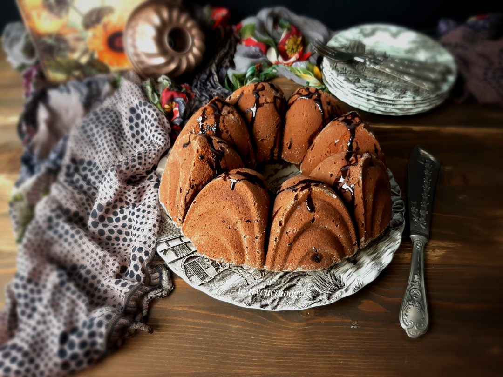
Q1. Would the bundt cake at (298,203) make it through a 11 cm-wide passage? Reply YES or NO.
A1. NO

Q2. Determine whether the silver fork at (390,65) is narrower than 1 cm. Reply YES or NO.
A2. NO

Q3. How long is the blue and white patterned plate at (381,85) in actual size? Roughly is fine. Tell me briefly.
A3. close to 18 cm

Q4. Give me the longest visible dimension of the silver fork at (390,65). Roughly is fine. Tell me briefly.
A4. About 19 cm.

Q5. Which one is closer to the lens, the bundt cake at (298,203) or the blue and white patterned plate at (381,85), in this image? Answer in a sentence.
A5. The nearer one is the bundt cake.

